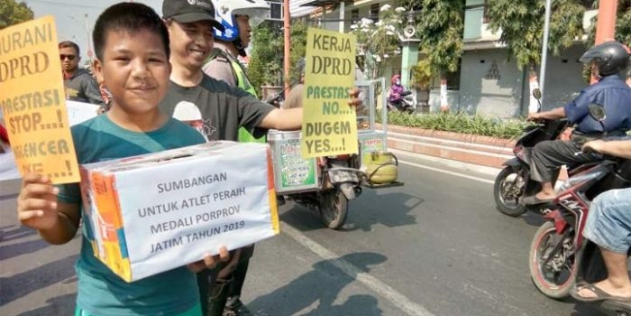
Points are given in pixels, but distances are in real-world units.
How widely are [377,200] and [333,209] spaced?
1.30m

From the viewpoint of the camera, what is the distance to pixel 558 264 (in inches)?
132

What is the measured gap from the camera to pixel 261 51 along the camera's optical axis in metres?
24.8

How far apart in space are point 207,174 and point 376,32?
15.7m

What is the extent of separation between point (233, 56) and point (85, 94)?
301 cm

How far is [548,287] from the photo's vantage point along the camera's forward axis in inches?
134

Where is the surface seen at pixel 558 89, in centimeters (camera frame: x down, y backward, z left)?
(-214, -1568, -764)

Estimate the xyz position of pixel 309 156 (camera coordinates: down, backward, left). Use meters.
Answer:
(-0.01, -2.03, 0.02)

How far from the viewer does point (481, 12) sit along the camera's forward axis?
16422 millimetres

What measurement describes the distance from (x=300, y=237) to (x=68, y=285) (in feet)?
6.61

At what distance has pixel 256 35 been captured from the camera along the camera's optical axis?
24.8 meters

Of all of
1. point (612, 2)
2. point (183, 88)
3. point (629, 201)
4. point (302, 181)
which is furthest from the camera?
point (612, 2)

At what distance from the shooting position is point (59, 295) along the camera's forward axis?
3521 millimetres

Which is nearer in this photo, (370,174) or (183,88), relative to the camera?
(183,88)

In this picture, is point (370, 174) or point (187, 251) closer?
point (187, 251)

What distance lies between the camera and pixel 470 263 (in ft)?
13.4

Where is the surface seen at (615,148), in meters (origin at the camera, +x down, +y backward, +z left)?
(-0.05, -2.87, -1.73)

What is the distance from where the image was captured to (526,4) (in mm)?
12586

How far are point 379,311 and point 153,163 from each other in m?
2.29

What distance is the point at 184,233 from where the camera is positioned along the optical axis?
4.59ft

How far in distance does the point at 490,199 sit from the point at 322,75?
4.76m

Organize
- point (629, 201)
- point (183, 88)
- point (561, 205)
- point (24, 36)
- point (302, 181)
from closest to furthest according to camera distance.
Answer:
point (24, 36)
point (183, 88)
point (629, 201)
point (561, 205)
point (302, 181)

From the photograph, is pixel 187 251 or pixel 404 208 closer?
pixel 187 251
